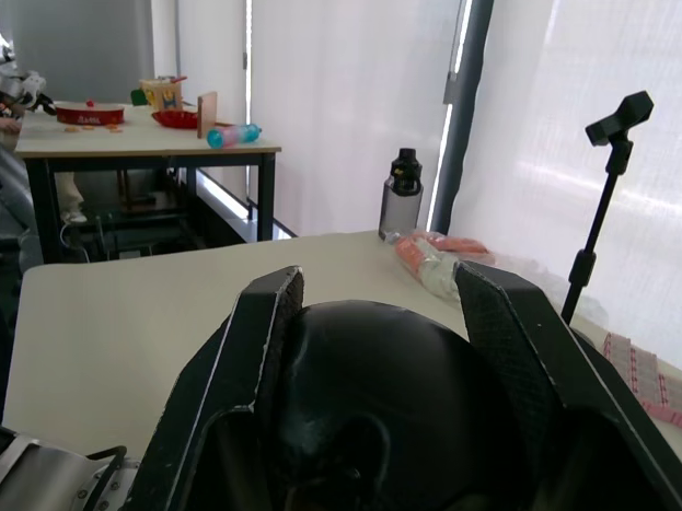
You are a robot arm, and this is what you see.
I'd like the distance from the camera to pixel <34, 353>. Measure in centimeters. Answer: 52.9 centimeters.
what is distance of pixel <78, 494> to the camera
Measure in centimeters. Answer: 27.0 centimeters.
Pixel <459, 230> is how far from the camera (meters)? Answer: 1.141 meters.
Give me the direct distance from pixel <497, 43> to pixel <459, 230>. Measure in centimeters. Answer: 46.3 centimeters.
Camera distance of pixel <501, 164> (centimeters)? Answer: 100.5 centimeters.
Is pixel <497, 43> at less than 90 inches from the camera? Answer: Yes.
